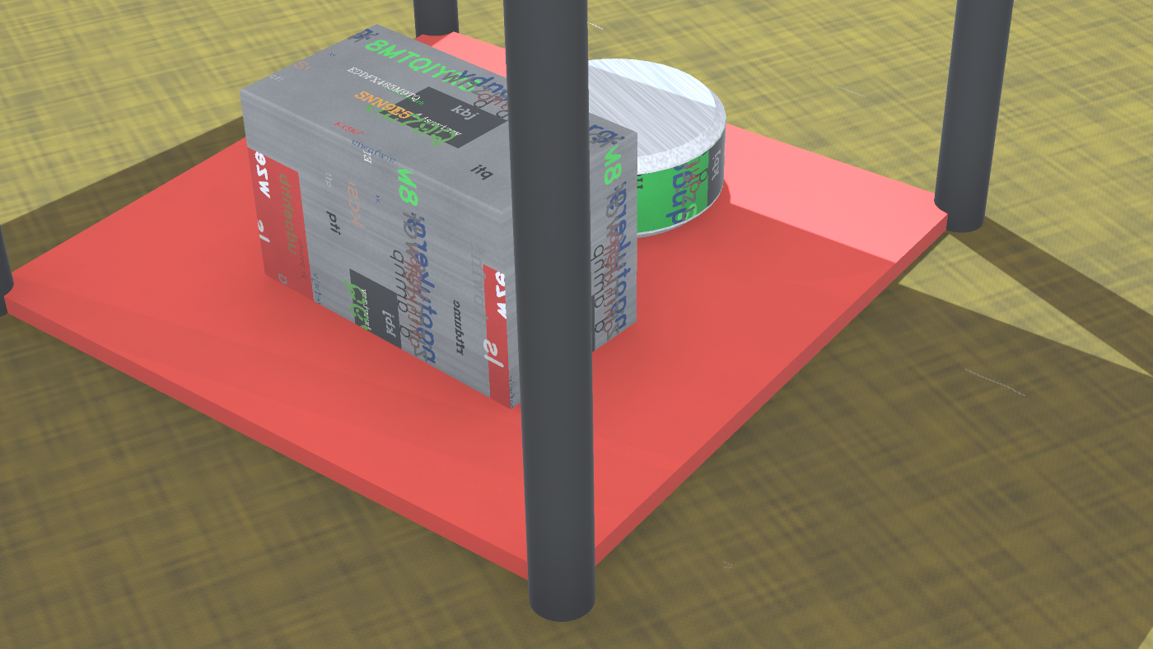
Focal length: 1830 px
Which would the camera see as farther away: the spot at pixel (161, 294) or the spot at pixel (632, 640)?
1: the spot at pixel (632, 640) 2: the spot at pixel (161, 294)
2: the spot at pixel (161, 294)

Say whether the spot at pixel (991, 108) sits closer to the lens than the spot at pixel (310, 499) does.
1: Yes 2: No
2: No

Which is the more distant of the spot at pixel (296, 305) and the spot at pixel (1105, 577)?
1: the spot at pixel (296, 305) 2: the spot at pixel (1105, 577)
1: the spot at pixel (296, 305)

